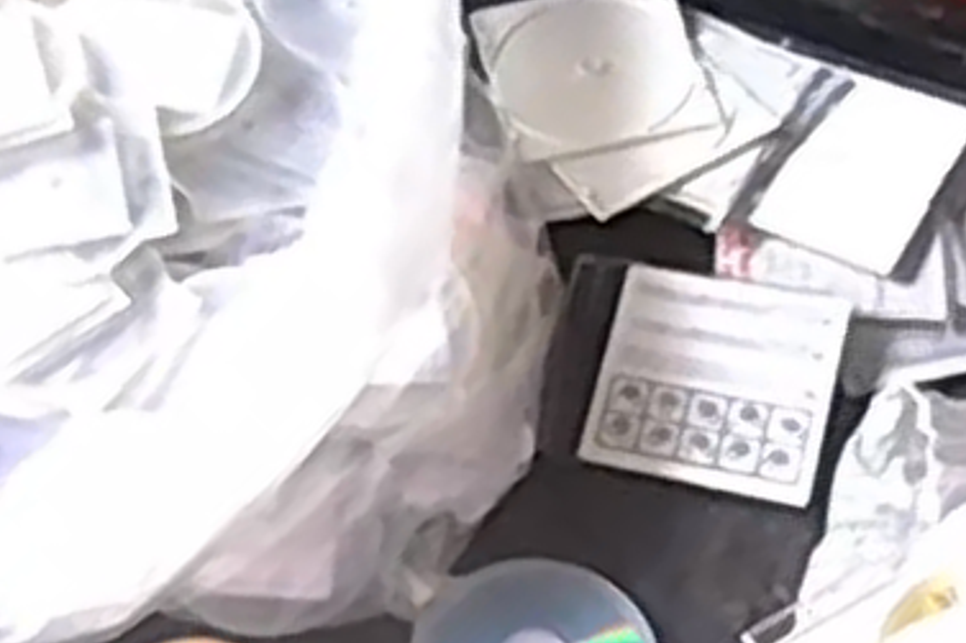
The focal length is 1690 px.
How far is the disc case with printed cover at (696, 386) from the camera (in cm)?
92.7
